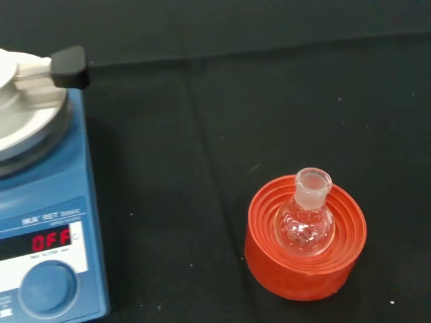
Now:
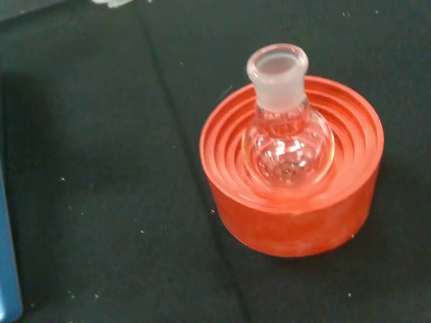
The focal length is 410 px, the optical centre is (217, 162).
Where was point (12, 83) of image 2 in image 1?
[88, 128]
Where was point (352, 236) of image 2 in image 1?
[335, 292]
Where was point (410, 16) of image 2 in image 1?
[391, 136]
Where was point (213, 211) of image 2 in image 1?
[242, 258]
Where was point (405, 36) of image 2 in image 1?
[386, 151]
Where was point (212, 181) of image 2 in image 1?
[254, 240]
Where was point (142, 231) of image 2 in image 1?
[192, 265]
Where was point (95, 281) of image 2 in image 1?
[158, 296]
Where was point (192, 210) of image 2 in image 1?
[227, 255]
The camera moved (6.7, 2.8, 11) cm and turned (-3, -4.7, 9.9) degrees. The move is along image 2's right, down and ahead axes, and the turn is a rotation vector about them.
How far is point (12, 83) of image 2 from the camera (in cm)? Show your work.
In image 1: (88, 128)
Lens distortion: small
Without the rotation = (88, 128) rotated by (3, 4.7, -9.9) degrees = (118, 127)
Shift in x = 118 − 12 = 106 px
Pixels from centre = 118 − 217 = -99 px
Depth = (focal length × move right − pixels from centre × move ahead) / shift = (410 × 6.7 − (-99) × 11) / 106 = (2747 − (-1089)) / 106 = 3836 / 106 = 36.2 cm
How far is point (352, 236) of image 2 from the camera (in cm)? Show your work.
In image 1: (335, 292)
Lens distortion: small
Without the rotation = (335, 292) rotated by (3, 4.7, -9.9) degrees = (390, 247)
Shift in x = 390 − 352 = 38 px
Pixels from centre = 390 − 217 = 173 px
Depth = (focal length × move right − pixels from centre × move ahead) / shift = (410 × 6.7 − 173 × 11) / 38 = (2747 − 1903) / 38 = 844 / 38 = 22.2 cm
